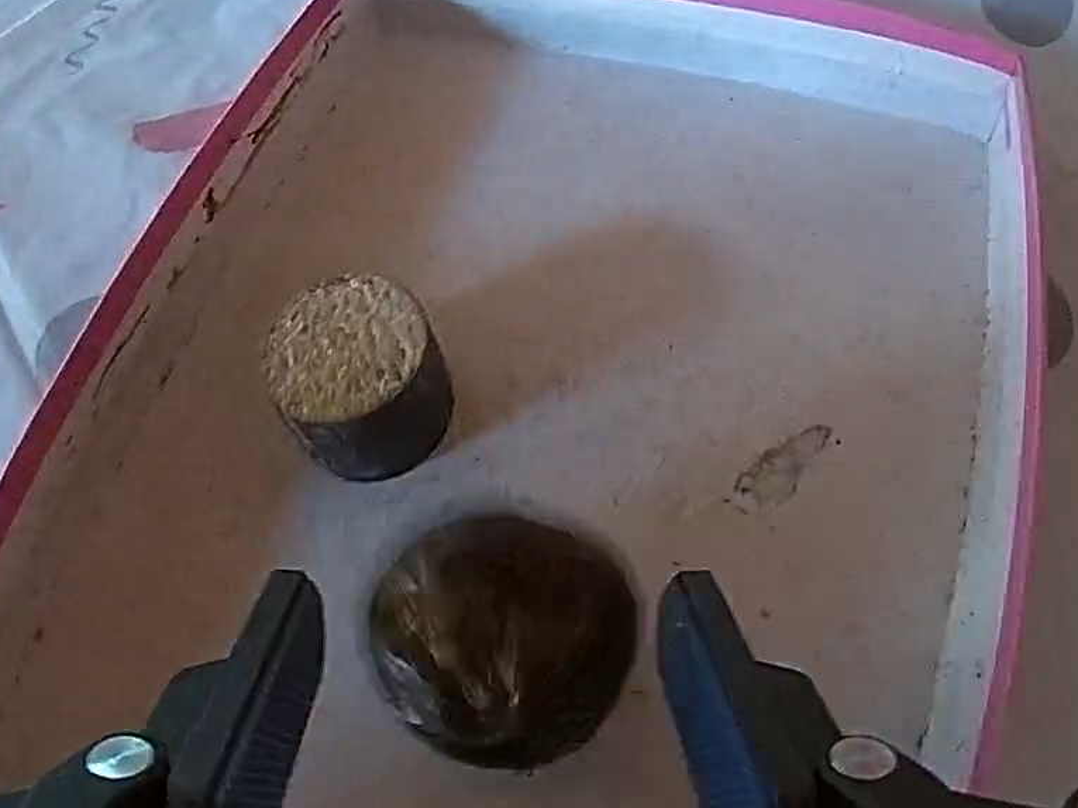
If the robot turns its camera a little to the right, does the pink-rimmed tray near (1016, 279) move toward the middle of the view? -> yes
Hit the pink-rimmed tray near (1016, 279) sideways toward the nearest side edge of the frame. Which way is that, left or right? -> right
